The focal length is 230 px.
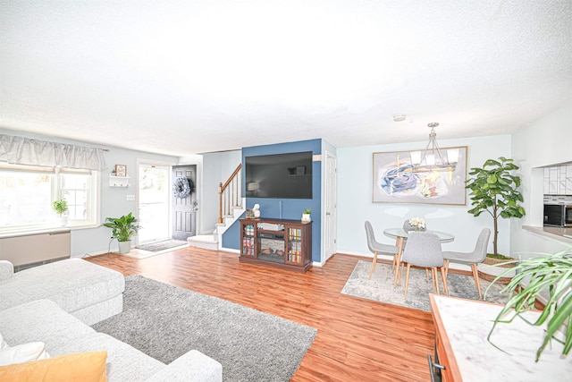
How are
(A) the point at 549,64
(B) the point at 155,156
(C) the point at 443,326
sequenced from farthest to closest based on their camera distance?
1. (B) the point at 155,156
2. (A) the point at 549,64
3. (C) the point at 443,326

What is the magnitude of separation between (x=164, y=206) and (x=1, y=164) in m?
3.17

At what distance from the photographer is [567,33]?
4.57ft

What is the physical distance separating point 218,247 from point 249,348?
11.7 feet

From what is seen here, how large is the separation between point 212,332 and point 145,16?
253 cm

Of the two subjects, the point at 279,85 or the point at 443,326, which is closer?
the point at 443,326

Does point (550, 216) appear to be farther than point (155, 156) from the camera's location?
No

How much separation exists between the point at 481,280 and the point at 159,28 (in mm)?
4885

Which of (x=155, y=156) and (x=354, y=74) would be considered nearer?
(x=354, y=74)

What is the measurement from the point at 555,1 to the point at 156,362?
2.79 m

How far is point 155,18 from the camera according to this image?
1.29 meters

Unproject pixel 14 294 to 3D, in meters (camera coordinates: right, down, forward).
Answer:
(-2.32, 0.89, 1.95)

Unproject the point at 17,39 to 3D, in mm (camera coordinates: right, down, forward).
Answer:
(-1738, -977, 1479)

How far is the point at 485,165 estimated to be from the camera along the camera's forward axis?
3.67 m

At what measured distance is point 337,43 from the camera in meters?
1.50

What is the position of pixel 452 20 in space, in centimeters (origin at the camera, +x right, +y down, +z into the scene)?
(94, -96, 129)

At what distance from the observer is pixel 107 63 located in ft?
5.75

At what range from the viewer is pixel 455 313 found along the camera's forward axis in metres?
1.10

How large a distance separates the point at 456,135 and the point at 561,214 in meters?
1.66

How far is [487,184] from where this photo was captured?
3.38 meters

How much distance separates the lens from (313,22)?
4.35 feet

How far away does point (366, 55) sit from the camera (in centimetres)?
162

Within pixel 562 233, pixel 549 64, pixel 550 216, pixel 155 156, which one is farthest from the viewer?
pixel 155 156
